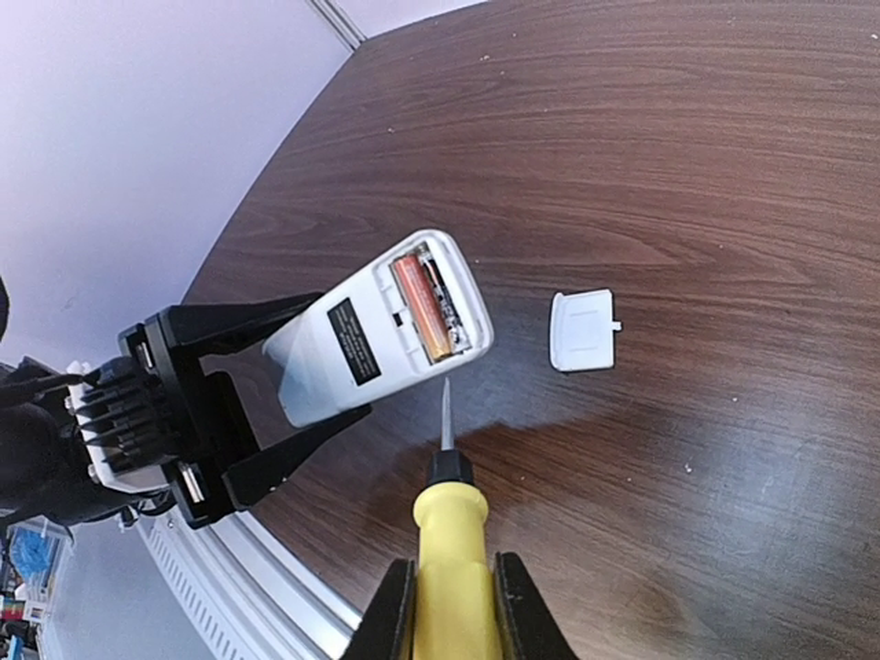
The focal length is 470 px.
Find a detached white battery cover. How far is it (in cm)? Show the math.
Location: (585, 326)
Endpoints: (550, 330), (619, 330)
Apparent size = 619 − 550 = 69 px
True size ≈ 4.1 cm
Distance = focal length × true size ÷ apparent size = 470 × 4.1 ÷ 69 = 27.9 cm
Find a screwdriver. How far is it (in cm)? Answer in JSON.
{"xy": [457, 626], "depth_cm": 6.8}
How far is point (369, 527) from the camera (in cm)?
27.7
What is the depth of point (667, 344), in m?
0.23
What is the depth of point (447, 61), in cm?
52.3
